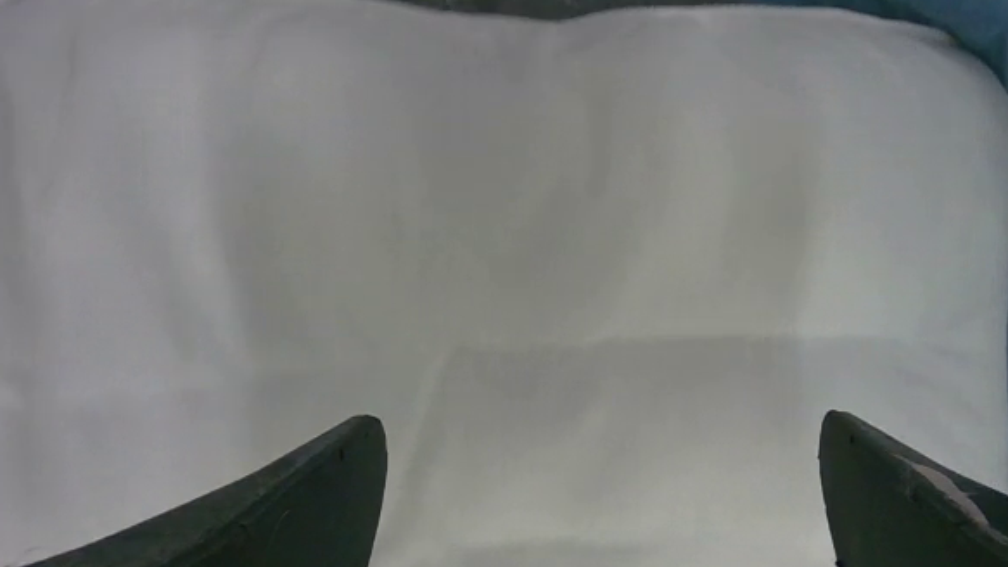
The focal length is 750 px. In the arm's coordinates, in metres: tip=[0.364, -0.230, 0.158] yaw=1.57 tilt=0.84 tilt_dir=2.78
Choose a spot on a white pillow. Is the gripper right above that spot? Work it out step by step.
White pillow: at (600, 241)
Spot straight below the gripper: (526, 388)
Gap right in the picture ≈ 0.022 m
Gap up in the picture ≈ 0.039 m
Picture right, in the arm's axes = (cos(yaw), sin(yaw)) = (cos(1.57), sin(1.57)) = (0.001, 1.000)
Picture up, in the arm's axes = (-sin(yaw), cos(yaw)) = (-1.000, 0.001)
Move = gap right · picture right + gap up · picture up = 0.022 · (0.001, 1.000) + 0.039 · (-1.000, 0.001) = (-0.039, 0.022) m
New position = tip + move = (0.364, -0.230) + (-0.039, 0.022) = (0.325, -0.208) m
Distance to move = √((-0.039)² + 0.022²) = 0.045 m
Lined up (within 0.02 m)? 0.045 ≥ 0.02, so no
